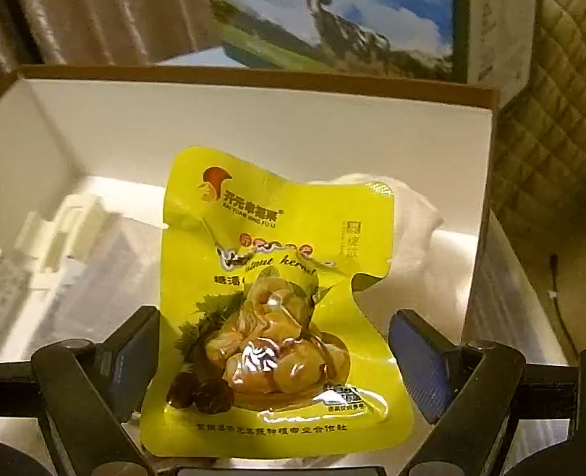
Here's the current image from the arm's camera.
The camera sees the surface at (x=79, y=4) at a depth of 133.0cm.
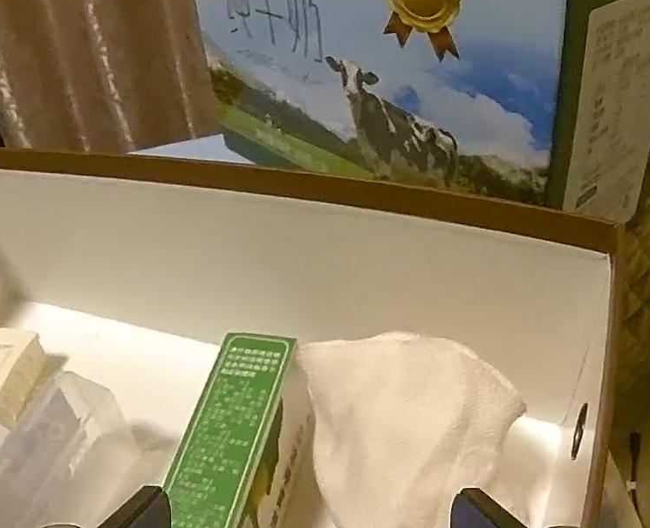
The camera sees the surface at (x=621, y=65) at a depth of 26.2cm.
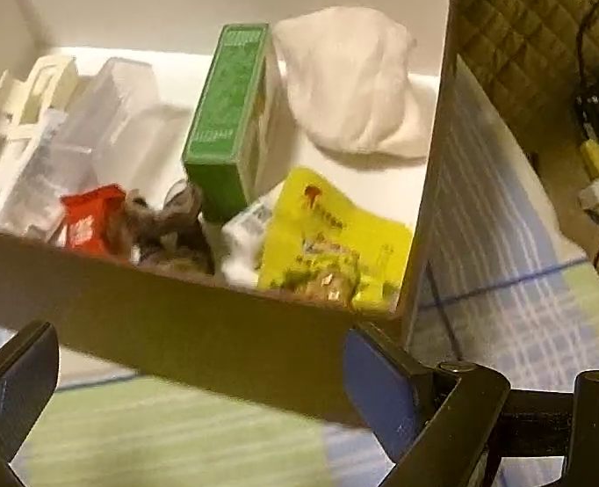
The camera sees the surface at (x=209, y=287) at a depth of 21.8cm.
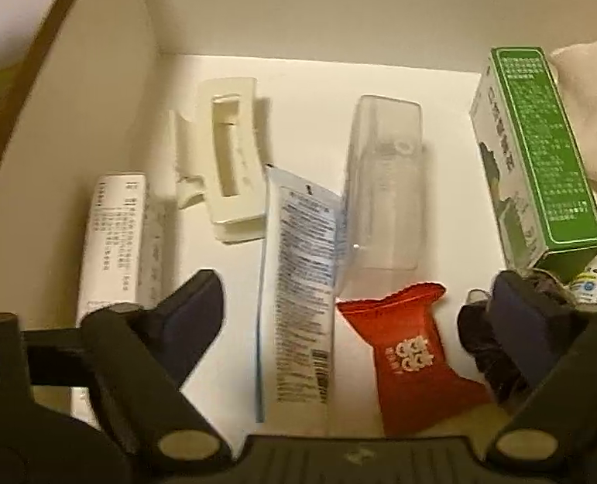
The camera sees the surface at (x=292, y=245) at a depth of 26.0cm.
